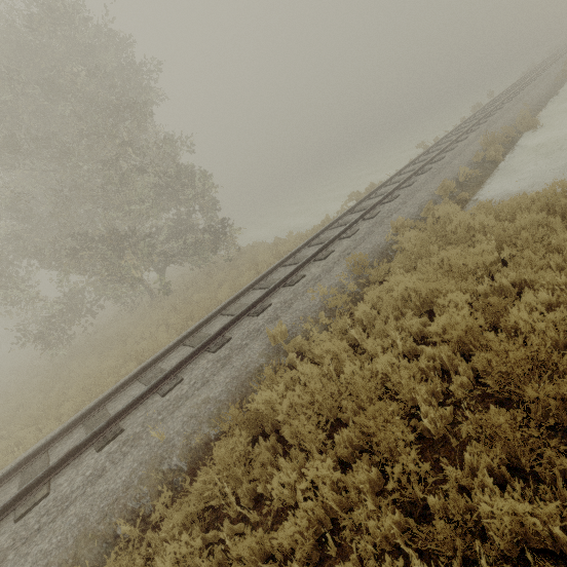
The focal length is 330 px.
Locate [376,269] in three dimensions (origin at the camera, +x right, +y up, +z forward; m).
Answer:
(2.11, 0.30, 7.47)

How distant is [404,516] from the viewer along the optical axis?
3.20 meters

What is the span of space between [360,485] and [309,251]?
28.1 feet

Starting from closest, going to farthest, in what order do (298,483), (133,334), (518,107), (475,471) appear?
1. (475,471)
2. (298,483)
3. (133,334)
4. (518,107)

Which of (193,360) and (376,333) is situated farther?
(193,360)

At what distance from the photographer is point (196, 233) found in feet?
62.7

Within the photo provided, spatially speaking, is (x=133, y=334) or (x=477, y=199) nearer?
(x=477, y=199)

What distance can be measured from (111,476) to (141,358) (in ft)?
19.7

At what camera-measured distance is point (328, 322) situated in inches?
253

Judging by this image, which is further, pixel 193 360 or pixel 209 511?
pixel 193 360

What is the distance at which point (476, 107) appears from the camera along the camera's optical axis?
2563 centimetres

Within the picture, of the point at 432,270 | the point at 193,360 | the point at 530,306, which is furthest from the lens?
the point at 193,360

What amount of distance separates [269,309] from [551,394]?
5911mm

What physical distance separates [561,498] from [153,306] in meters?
16.5

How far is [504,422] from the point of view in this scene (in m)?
2.94

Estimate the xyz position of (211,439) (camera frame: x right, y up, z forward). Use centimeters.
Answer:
(-119, -257, 534)

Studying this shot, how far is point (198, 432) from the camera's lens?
540 centimetres

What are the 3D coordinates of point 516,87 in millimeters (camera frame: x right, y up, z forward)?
(16257, 13639, 23365)

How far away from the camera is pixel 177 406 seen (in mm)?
6289

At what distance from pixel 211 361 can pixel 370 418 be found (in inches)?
164

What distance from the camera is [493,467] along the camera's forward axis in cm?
300

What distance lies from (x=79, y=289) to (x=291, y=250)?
11108mm
